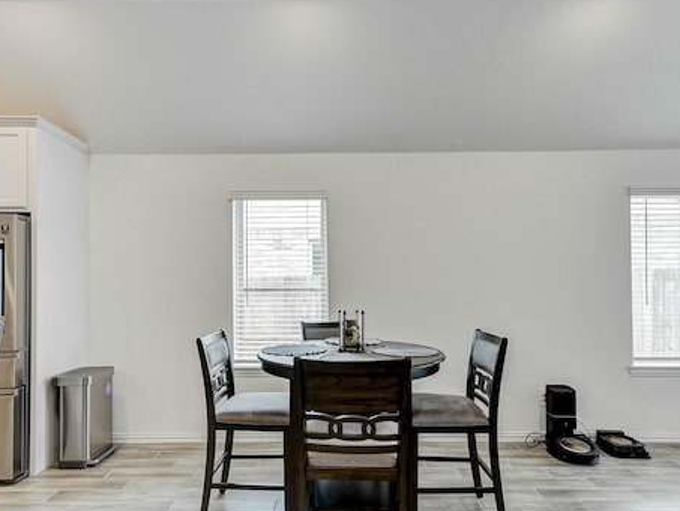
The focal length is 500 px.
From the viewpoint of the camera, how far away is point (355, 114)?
12.5 feet

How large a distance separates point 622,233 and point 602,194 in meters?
0.36

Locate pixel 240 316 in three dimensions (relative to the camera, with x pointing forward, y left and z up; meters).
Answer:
(4.17, 0.84, -0.52)

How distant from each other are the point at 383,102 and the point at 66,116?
237 centimetres

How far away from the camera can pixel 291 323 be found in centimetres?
418

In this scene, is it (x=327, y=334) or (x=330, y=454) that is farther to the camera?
(x=327, y=334)

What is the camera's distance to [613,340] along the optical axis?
4.17 m

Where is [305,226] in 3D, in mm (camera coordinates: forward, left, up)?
(4206, 296, 241)

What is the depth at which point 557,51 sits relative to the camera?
134 inches

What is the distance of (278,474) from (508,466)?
1608mm

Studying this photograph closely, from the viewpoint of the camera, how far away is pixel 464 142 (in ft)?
13.5

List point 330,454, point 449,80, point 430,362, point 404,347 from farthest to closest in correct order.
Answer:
point 449,80, point 404,347, point 430,362, point 330,454

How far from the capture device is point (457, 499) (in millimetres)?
2976

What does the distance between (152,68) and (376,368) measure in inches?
105

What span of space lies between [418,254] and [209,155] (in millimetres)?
1919

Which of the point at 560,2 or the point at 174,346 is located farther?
the point at 174,346

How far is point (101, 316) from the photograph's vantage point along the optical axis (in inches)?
160

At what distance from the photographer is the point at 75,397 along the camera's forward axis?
11.3 feet

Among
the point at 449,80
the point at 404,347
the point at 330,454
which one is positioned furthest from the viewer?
the point at 449,80

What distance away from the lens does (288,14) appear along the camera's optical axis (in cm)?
315

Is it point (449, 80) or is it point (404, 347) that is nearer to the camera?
point (404, 347)

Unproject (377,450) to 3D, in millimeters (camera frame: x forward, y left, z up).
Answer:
(2048, -152, -804)

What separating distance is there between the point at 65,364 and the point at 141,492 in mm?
1234
